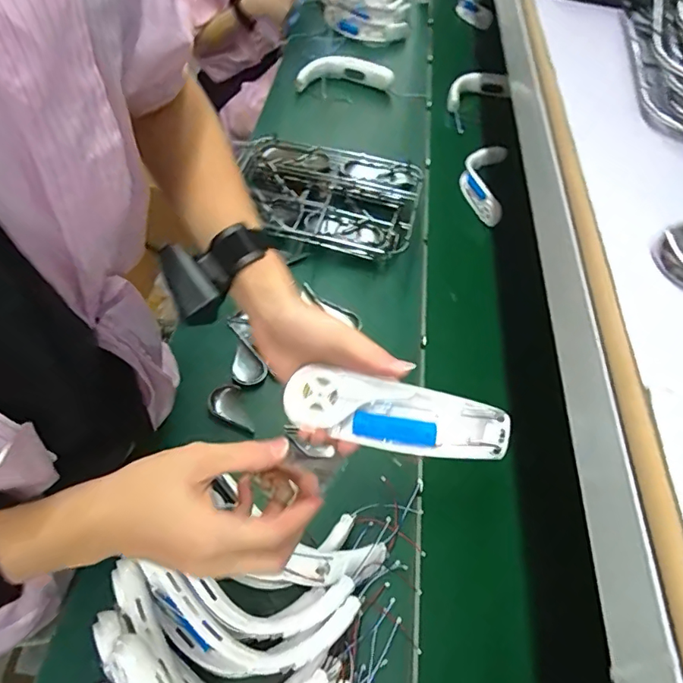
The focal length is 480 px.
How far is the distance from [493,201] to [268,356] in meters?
0.702

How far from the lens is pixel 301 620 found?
48.7 cm

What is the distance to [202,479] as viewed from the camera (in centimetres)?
32.1

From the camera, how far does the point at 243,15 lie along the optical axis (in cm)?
117.3

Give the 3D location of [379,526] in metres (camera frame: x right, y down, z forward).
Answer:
(0.048, 0.232, 0.603)

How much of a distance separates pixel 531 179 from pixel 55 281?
355mm

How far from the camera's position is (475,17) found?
1435 mm

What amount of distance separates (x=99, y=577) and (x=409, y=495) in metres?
0.437

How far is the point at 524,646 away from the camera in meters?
0.594

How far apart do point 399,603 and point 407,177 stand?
0.691m

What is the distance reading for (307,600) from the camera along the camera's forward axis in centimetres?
52.7

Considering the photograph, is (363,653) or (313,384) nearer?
(313,384)

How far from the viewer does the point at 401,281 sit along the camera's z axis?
84.8 centimetres

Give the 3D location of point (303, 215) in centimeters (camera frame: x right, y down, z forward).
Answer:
(-6.8, -22.6, 86.7)

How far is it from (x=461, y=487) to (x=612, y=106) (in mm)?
543

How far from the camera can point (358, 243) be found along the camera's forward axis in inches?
32.66

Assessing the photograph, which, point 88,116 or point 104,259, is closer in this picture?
point 88,116

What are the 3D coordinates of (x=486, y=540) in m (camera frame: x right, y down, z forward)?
(0.207, 0.284, 0.685)

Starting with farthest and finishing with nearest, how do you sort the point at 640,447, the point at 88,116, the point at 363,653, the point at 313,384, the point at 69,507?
the point at 363,653 → the point at 313,384 → the point at 69,507 → the point at 88,116 → the point at 640,447

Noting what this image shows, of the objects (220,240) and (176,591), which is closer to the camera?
(220,240)

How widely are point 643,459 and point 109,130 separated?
290 mm

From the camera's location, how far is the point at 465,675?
58.2 cm

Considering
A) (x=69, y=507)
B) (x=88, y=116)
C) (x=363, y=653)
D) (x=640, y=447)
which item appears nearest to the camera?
(x=640, y=447)
